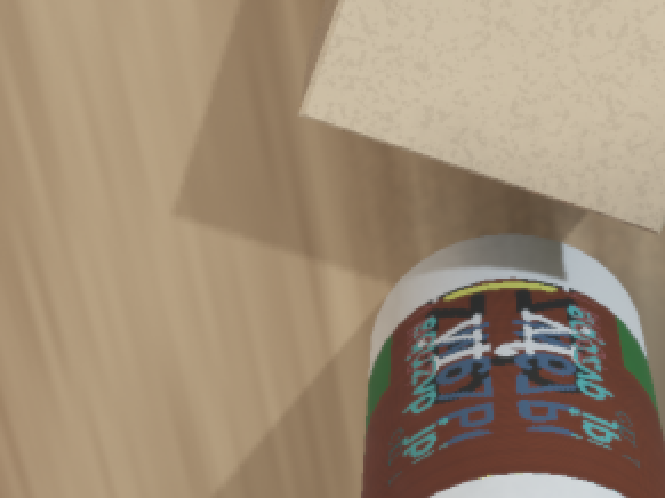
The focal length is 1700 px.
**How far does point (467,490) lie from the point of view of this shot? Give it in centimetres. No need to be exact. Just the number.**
22

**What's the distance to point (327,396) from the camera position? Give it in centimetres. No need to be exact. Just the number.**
30

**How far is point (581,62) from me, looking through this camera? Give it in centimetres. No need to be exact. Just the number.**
24

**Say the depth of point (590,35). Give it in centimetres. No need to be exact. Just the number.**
24

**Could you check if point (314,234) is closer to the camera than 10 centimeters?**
Nope.

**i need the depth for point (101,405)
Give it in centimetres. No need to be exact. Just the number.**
30

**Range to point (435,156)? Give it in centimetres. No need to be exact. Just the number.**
25

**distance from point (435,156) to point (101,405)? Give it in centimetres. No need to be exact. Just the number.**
9

